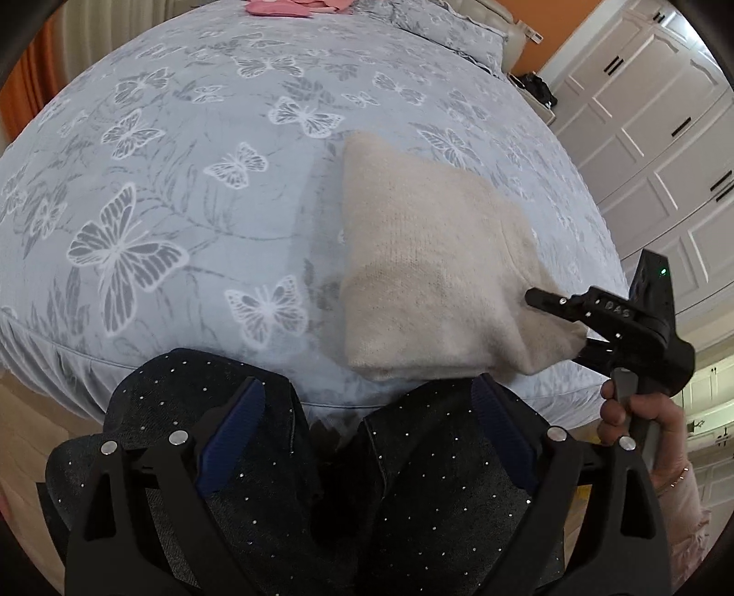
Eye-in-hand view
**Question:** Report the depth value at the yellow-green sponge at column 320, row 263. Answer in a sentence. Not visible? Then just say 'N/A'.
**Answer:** N/A

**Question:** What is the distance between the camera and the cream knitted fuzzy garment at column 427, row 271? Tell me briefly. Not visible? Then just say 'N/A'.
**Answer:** Close to 214 millimeters.

